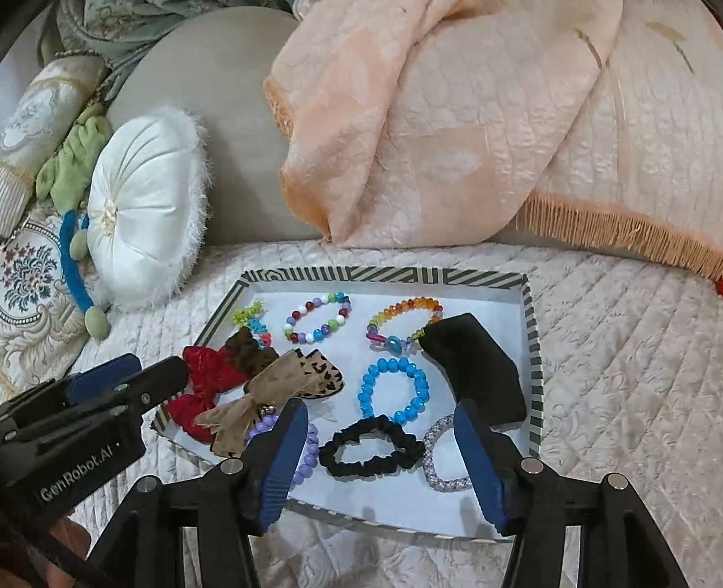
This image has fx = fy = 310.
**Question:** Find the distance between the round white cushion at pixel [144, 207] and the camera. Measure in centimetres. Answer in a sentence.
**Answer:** It's about 38.3 cm away.

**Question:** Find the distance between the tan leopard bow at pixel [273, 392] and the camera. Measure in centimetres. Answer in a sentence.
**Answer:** It's about 23.0 cm away.

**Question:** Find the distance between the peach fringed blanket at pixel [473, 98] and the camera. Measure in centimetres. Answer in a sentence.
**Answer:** It's about 26.4 cm away.

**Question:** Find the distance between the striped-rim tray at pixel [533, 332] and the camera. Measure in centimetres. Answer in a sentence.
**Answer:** It's about 21.6 cm away.

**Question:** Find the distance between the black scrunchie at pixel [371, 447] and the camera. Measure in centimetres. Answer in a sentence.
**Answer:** It's about 21.2 cm away.

